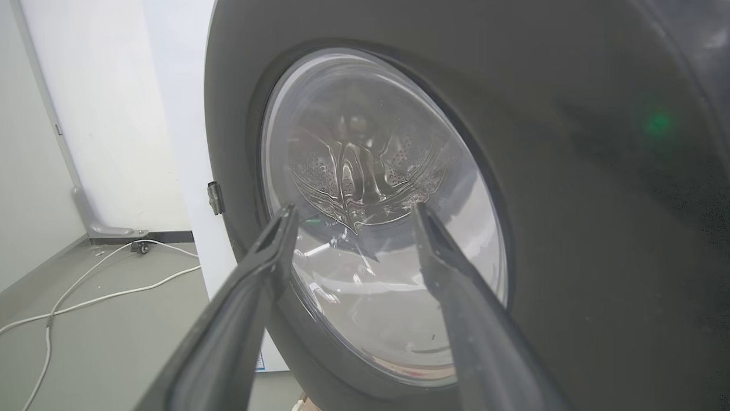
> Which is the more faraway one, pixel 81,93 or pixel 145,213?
pixel 145,213
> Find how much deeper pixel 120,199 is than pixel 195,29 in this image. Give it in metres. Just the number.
0.679
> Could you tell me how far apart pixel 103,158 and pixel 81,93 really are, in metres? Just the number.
0.219
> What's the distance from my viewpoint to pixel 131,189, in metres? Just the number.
1.013
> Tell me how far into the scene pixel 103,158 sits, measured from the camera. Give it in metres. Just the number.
0.951
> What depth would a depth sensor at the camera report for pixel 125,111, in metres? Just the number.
0.892
